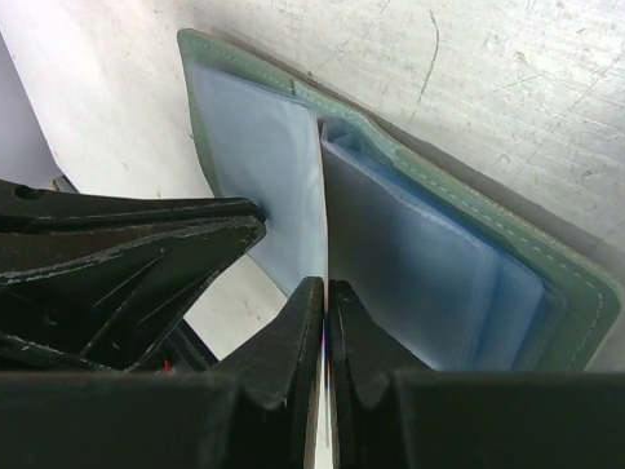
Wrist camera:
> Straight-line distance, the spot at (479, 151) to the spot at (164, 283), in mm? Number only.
134
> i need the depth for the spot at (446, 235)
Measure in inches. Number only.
4.8
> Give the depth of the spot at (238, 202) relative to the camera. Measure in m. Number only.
0.197
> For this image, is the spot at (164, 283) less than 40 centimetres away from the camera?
Yep.
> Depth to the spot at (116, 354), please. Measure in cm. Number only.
20.0
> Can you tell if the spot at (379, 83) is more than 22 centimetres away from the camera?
Nope.
